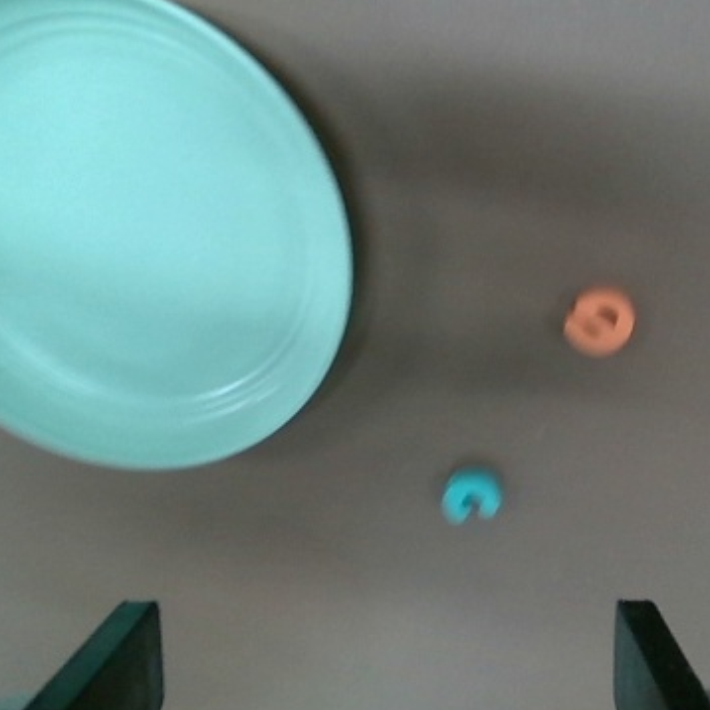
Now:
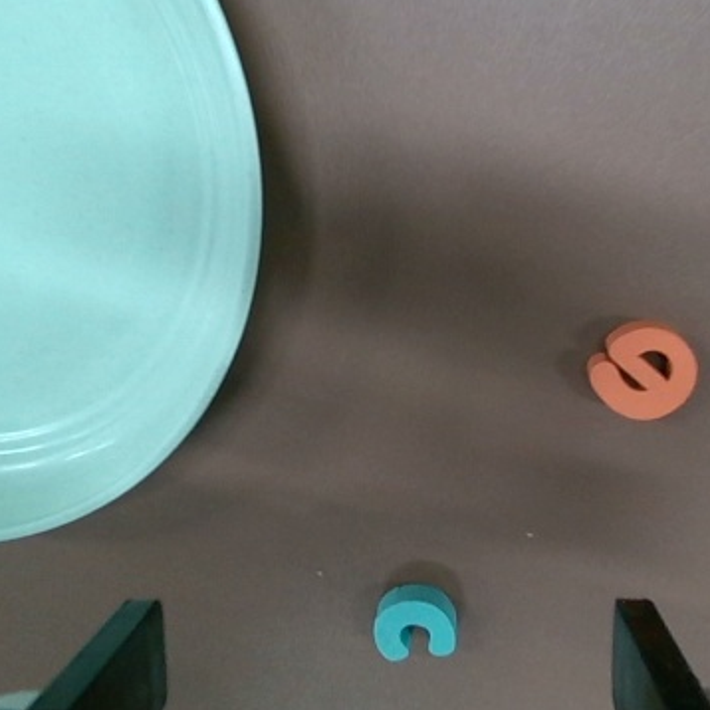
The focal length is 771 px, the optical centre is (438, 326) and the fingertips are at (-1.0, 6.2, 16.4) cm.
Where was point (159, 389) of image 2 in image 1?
[293, 360]
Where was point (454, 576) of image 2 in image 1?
[495, 462]
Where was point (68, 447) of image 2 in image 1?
[239, 400]
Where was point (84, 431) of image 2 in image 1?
[248, 389]
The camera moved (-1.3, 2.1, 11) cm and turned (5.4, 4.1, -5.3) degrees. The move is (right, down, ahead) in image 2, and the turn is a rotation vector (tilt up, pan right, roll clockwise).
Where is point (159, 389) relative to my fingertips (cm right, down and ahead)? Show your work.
Same point in image 1: (293, 360)
Lens distortion: small
Corrected for the turn = (293, 360) rotated by (-5.4, -4.1, 5.3) degrees = (228, 418)
Disparity in x = 228 - 159 = 69 px
Pixels from centre = 228 - 438 = -210 px
Depth = (focal length * move right - pixels from centre * move ahead) / disparity = (771 * (-1.3) - (-210) * 11) / 69 = (-1002.3 - (-2310)) / 69 = 1307.7 / 69 = 19.0 cm
Right of the camera = (x - centre x) * depth / focal length = (159 - 438) * 19.0 / 771 = -6.9 cm
Down from the camera = (y - centre y) * depth / focal length = (389 - 326) * 19.0 / 771 = 1.6 cm
From the fingertips = (right, down, depth) - fingertips = (-6.9, 1.6, 19.0) - (-1.0, 6.2, 16.4) = (-5.9, -4.6, 2.6) cm
Between the fingers? no
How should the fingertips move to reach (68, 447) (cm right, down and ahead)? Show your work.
Same point in image 1: (239, 400)
Lens distortion: small
Corrected for the turn = (239, 400) rotated by (-5.4, -4.1, 5.3) degrees = (166, 455)
Disparity in x = 166 - 68 = 98 px
Pixels from centre = 166 - 438 = -272 px
Depth = (focal length * move right - pixels from centre * move ahead) / disparity = (771 * (-1.3) - (-272) * 11) / 98 = (-1002.3 - (-2992)) / 98 = 1989.7 / 98 = 20.3 cm
Right of the camera = (x - centre x) * depth / focal length = (68 - 438) * 20.3 / 771 = -9.7 cm
Down from the camera = (y - centre y) * depth / focal length = (447 - 326) * 20.3 / 771 = 3.2 cm
From the fingertips = (right, down, depth) - fingertips = (-9.7, 3.2, 20.3) - (-1.0, 6.2, 16.4) = (-8.7, -3.0, 3.9) cm
Between the fingers? no
